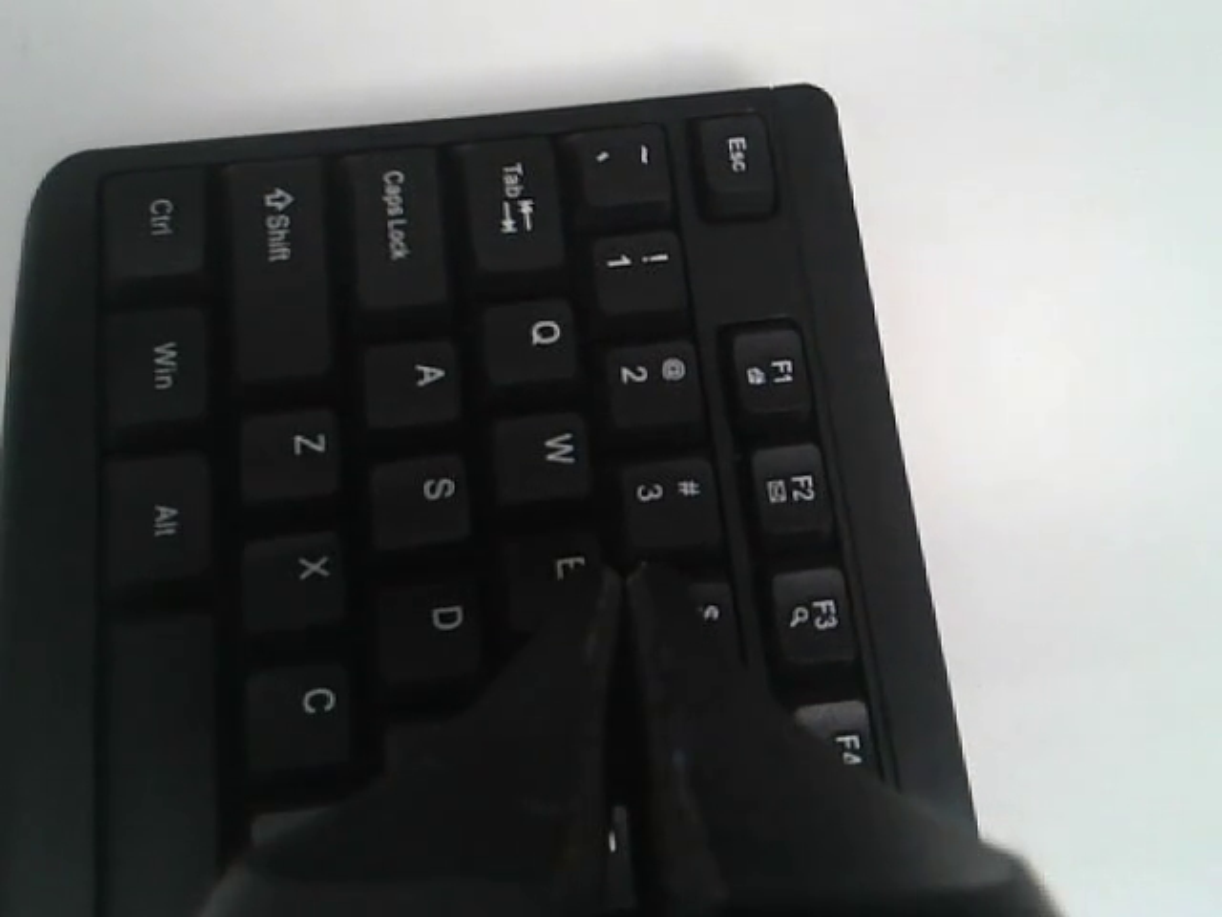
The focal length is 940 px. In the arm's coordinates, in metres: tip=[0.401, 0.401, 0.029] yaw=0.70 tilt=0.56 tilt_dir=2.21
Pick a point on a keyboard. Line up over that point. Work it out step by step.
Keyboard: at (354, 390)
Where the gripper would land: (613, 675)
Gap right in the image: about -0.040 m
Gap up in the image: about 0.042 m
Image right, in the arm's axes = (cos(yaw), sin(yaw)) = (cos(0.70), sin(0.70)) = (0.765, 0.644)
Image up, in the arm's axes = (-sin(yaw), cos(yaw)) = (-0.644, 0.765)
Move = gap right * image right + gap up * image up = -0.040 * (0.765, 0.644) + 0.042 * (-0.644, 0.765) = (-0.058, 0.006) m
Target = tip + move = (0.401, 0.401) + (-0.058, 0.006) = (0.343, 0.407) m
Distance to move = sqrt((-0.058)^2 + 0.006^2) = 0.058 m
Lined up before the move (within 0.02 m)? 0.058 >= 0.02, so no
